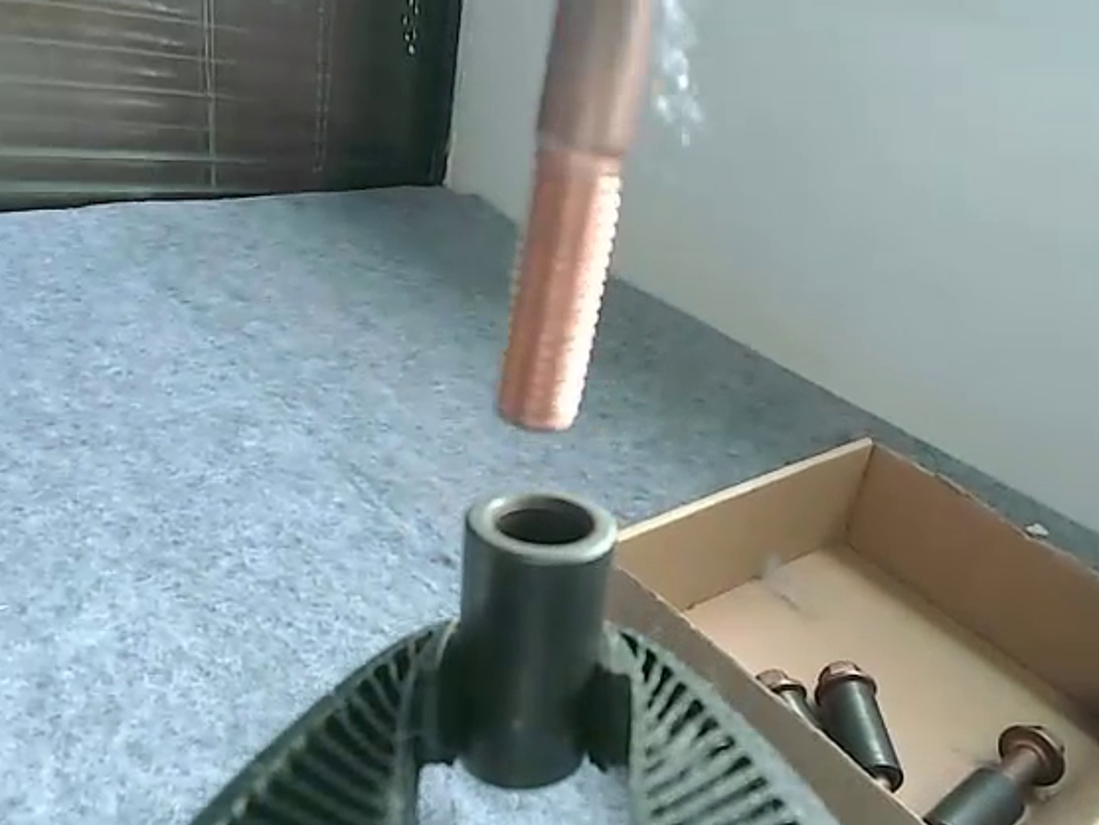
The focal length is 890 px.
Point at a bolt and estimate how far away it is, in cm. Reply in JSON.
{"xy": [562, 218], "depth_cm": 8.1}
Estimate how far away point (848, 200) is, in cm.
50.1
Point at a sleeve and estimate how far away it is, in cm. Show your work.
Position in the image: (536, 636)
Edges: (503, 786), (546, 494)
Apparent span = √((546 - 503)² + (786 - 494)²) = 295 px
True span ≈ 3.7 cm
Distance from the camera = focal length × true span / apparent span = 890 × 3.7 / 295 = 11.2 cm
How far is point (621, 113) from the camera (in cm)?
8.1
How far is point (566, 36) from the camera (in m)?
0.079
